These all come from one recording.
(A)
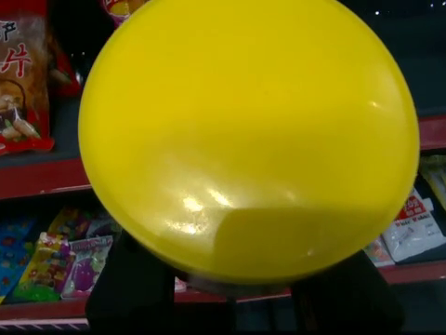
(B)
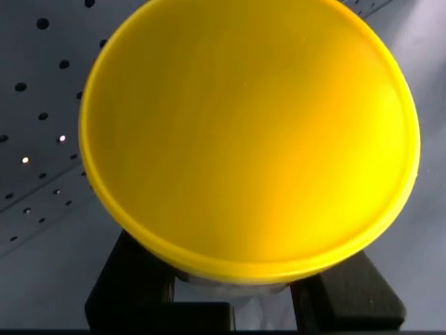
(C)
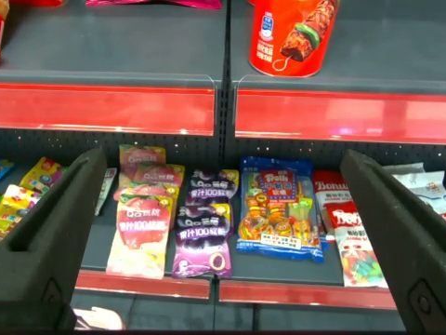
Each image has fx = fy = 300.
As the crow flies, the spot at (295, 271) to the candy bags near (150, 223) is 28.9 cm.
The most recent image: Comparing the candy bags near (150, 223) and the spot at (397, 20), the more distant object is the candy bags near (150, 223).
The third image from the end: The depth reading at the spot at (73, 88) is 49.2 cm.
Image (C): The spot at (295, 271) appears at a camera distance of 56.6 cm.
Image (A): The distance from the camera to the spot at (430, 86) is 41.7 cm.
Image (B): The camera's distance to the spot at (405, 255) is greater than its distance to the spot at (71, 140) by 3.4 cm.
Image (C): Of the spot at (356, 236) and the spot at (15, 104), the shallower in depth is the spot at (15, 104).
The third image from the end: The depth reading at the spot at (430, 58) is 47.4 cm.
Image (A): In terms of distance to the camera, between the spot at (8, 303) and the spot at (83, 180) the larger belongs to the spot at (8, 303).
